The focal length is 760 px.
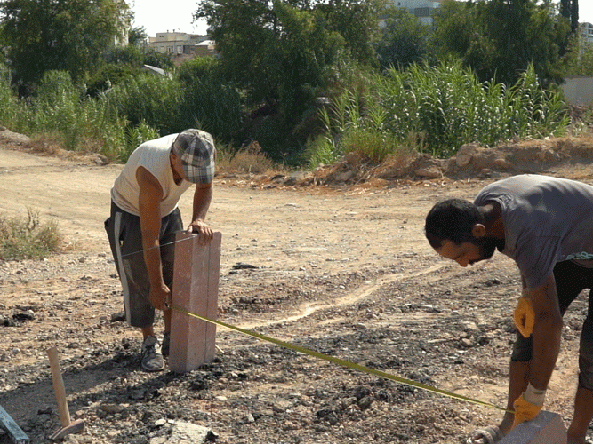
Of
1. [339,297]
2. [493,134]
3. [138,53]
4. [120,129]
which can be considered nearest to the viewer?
[339,297]

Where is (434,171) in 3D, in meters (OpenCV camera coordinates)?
(2.26, -0.82, 12.48)

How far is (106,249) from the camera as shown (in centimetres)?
868

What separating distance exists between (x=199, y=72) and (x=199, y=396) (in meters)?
28.1

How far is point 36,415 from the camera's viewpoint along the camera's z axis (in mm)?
3660

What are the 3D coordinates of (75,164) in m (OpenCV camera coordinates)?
(-4.52, -1.17, 15.53)

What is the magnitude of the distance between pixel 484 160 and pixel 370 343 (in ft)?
27.7

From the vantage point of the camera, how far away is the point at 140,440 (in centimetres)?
338

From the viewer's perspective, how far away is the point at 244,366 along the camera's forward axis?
14.1ft

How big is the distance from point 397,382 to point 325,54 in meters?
24.5

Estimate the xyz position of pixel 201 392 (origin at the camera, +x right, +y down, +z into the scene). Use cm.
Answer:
(-49, 88, 392)

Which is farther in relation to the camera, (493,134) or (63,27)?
(63,27)

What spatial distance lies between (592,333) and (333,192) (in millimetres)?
9539

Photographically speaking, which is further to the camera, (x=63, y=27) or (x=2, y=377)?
(x=63, y=27)

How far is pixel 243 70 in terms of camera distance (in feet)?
98.6

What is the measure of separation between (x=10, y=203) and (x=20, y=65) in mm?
25885

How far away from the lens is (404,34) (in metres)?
54.3

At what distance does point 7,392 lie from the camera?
3.95 m

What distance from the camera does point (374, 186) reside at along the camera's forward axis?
12.5 meters

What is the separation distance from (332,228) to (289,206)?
2024mm

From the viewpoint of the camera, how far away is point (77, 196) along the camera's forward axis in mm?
12002

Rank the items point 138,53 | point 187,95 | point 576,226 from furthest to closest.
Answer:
point 138,53
point 187,95
point 576,226

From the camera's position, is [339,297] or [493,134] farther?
[493,134]
